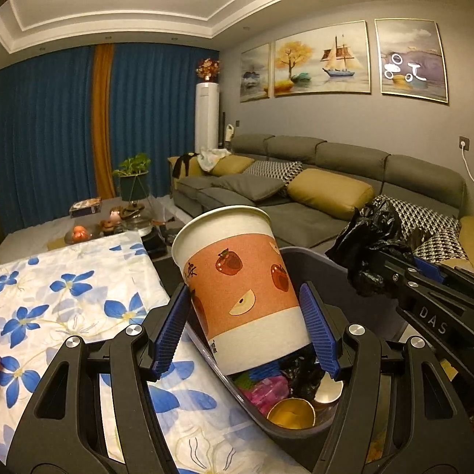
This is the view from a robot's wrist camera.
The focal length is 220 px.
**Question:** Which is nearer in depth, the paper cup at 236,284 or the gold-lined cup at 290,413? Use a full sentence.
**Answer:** Of the paper cup at 236,284 and the gold-lined cup at 290,413, nearest the camera position is the paper cup.

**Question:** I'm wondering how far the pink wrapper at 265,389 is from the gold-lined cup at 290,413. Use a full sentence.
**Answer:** Measured in 3D, the distance from the gold-lined cup at 290,413 to the pink wrapper at 265,389 is 64 mm.

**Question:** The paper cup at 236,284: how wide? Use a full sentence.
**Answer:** Width-wise, the paper cup at 236,284 comes in at 52 mm.

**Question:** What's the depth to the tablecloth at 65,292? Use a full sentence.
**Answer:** Along the camera's viewing axis, the tablecloth at 65,292 is 289 mm out.

